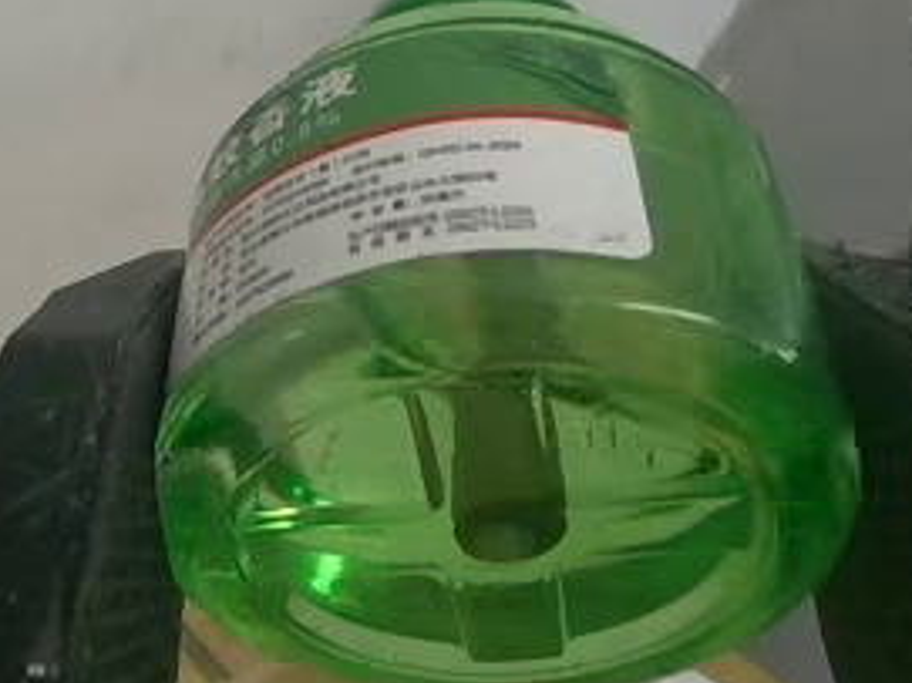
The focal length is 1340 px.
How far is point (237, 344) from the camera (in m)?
0.075
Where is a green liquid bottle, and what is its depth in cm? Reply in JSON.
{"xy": [506, 344], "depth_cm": 7.2}
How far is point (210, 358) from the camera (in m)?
0.076
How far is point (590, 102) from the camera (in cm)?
8.1
